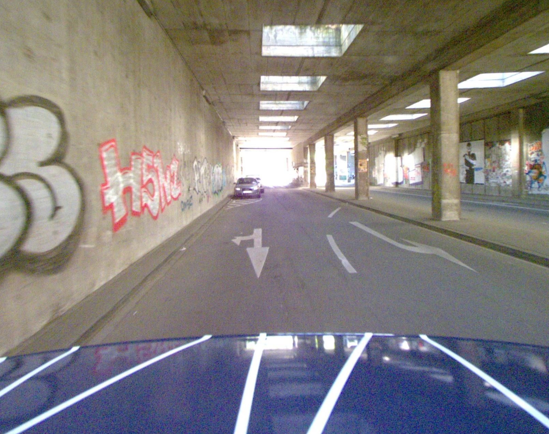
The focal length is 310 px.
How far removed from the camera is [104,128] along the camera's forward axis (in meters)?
4.23

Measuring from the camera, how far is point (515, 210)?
43.2 ft

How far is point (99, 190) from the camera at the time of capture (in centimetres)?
416

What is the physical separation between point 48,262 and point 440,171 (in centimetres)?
882

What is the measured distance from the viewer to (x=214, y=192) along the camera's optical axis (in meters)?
14.9

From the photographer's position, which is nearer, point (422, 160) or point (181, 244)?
point (181, 244)

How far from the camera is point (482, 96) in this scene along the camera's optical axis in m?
13.7

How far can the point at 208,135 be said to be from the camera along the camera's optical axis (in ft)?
43.3

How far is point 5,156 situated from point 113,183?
6.77ft

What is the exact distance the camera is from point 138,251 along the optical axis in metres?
5.62

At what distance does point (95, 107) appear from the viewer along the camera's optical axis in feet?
13.1

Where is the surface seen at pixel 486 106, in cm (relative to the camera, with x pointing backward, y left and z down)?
(-1605, -1096, -578)

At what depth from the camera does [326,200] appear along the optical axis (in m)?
18.4

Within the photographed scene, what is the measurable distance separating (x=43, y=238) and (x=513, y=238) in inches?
335

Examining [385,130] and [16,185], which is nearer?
[16,185]

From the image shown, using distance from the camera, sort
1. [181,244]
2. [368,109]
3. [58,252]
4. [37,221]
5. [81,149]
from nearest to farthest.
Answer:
[37,221]
[58,252]
[81,149]
[181,244]
[368,109]

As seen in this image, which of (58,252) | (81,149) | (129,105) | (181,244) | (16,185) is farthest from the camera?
(181,244)

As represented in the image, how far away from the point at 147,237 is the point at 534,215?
516 inches

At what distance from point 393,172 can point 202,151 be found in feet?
79.8

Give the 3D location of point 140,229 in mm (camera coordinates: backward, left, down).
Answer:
(-5719, 2479, 210)

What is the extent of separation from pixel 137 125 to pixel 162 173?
1672 mm

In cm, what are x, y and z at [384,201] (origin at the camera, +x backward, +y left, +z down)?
(-1711, -590, -90)

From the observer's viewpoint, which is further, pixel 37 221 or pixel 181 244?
pixel 181 244
